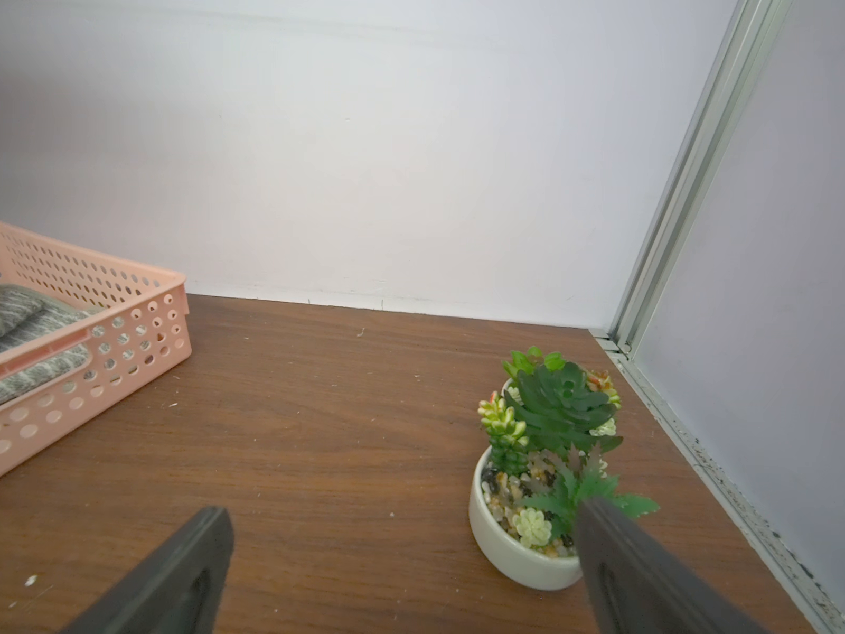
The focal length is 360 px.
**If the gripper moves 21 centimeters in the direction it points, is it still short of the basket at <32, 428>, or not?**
no

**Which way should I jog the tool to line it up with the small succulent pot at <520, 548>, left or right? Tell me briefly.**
The answer is right.

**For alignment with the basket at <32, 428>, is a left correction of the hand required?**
yes

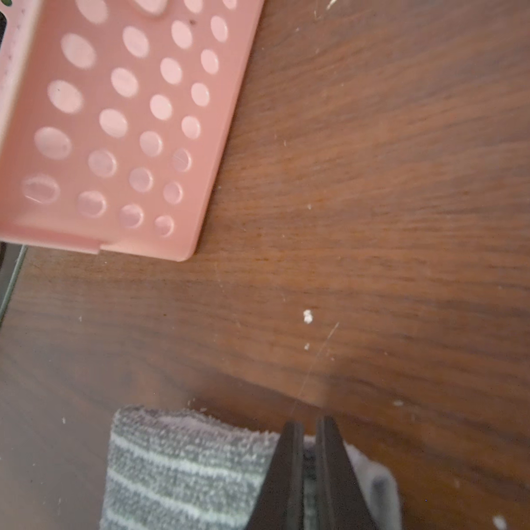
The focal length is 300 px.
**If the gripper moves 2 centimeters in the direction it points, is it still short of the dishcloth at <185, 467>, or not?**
no

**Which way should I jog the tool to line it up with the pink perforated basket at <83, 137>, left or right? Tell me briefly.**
The answer is left.

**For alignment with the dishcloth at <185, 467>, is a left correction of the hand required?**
yes

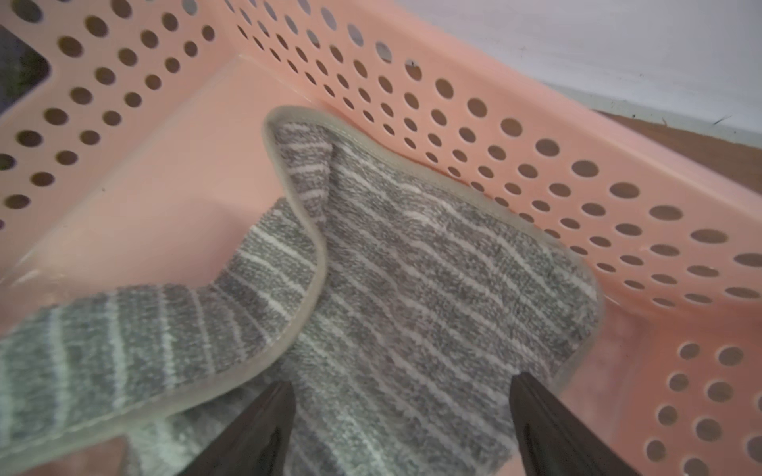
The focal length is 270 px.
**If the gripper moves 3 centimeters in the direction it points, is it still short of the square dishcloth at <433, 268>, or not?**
yes

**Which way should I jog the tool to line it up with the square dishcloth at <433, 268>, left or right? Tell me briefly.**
The answer is right.

